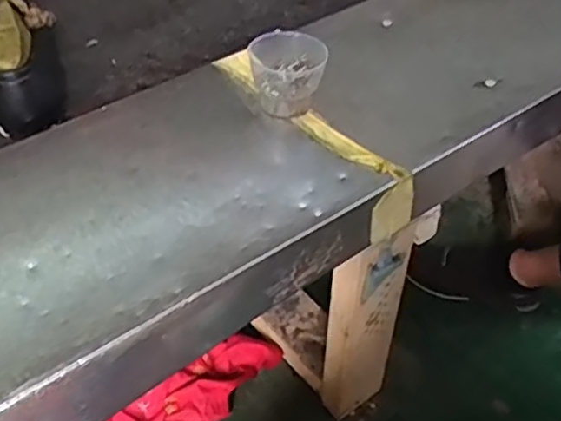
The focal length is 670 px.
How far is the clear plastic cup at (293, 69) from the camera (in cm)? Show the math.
Endpoints: (287, 31), (287, 118)
Actual span ≈ 7.3 cm
Apparent span = 118 − 31 = 87 px
Distance = focal length × actual span / apparent span = 670 × 7.3 / 87 = 56.2 cm
